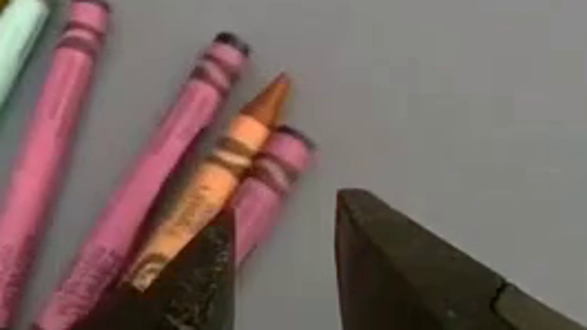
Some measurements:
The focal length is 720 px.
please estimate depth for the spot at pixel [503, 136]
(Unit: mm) ~155 mm
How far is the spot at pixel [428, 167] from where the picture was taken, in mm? ~150 mm
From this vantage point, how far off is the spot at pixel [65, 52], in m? ~0.140 m
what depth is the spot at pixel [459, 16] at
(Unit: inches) ~6.4 in
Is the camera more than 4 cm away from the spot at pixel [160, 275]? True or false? true
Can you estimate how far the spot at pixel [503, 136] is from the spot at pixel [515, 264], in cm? ~2.6 cm
